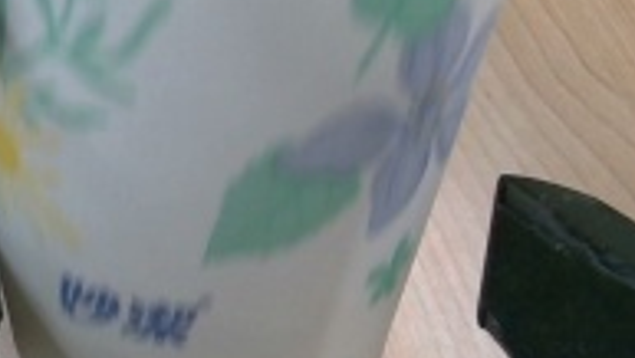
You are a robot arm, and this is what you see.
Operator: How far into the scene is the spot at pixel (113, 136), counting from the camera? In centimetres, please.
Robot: 7.4 cm.
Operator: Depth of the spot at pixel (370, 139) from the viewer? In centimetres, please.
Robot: 8.1 cm.
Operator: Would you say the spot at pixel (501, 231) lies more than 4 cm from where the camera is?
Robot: Yes.
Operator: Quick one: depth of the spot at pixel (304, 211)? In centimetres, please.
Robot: 8.4 cm.
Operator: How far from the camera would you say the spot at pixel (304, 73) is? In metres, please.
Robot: 0.073 m.
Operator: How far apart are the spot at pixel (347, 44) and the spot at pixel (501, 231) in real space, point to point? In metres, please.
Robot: 0.041 m.
